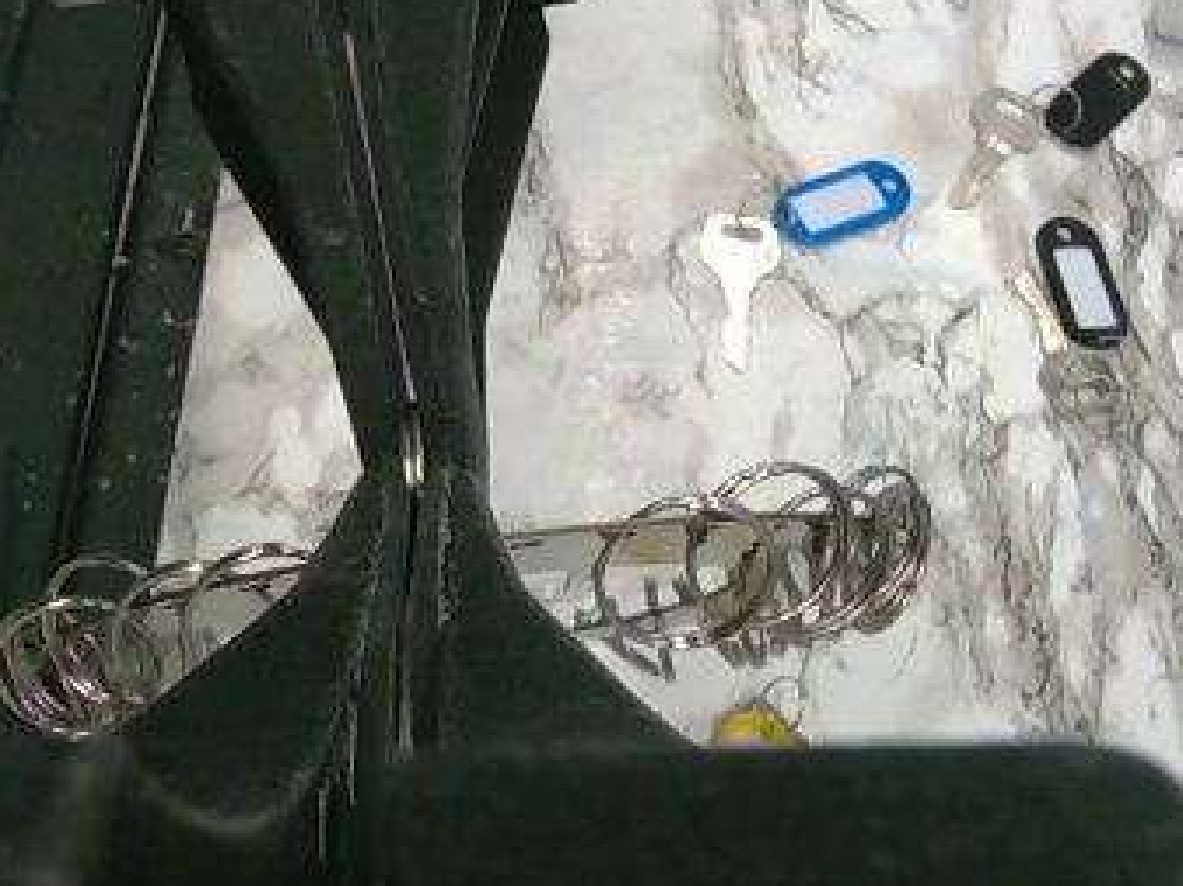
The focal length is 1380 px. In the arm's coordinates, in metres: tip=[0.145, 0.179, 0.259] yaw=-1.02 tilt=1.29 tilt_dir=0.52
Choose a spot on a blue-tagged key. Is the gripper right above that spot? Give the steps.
Blue-tagged key: pixel (831, 208)
Where the gripper would land: (385, 764)
Gap right in the picture ≈ 0.143 m
Gap up in the picture ≈ 0.174 m
Picture right, in the arm's axes = (cos(yaw), sin(yaw)) = (cos(-1.02), sin(-1.02)) = (0.523, -0.852)
Picture up, in the arm's axes = (-sin(yaw), cos(yaw)) = (0.852, 0.523)
Move = gap right · picture right + gap up · picture up = 0.143 · (0.523, -0.852) + 0.174 · (0.852, 0.523) = (0.223, -0.031) m
New position = tip + move = (0.145, 0.179) + (0.223, -0.031) = (0.368, 0.148) m
Length of the move = √(0.223² + (-0.031)²) = 0.225 m
Lined up (within 0.02 m)? 0.225 ≥ 0.02, so no
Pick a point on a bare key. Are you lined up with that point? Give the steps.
Bare key: pixel (736, 243)
Where the gripper would land: (385, 764)
Gap right in the picture ≈ 0.111 m
Gap up in the picture ≈ 0.162 m
Picture right, in the arm's axes = (cos(yaw), sin(yaw)) = (cos(-1.02), sin(-1.02)) = (0.523, -0.852)
Picture up, in the arm's axes = (-sin(yaw), cos(yaw)) = (0.852, 0.523)
Move = gap right · picture right + gap up · picture up = 0.111 · (0.523, -0.852) + 0.162 · (0.852, 0.523) = (0.196, -0.010) m
New position = tip + move = (0.145, 0.179) + (0.196, -0.010) = (0.341, 0.169) m
Length of the move = √(0.196² + (-0.010)²) = 0.196 m
Lined up (within 0.02 m)? 0.196 ≥ 0.02, so no
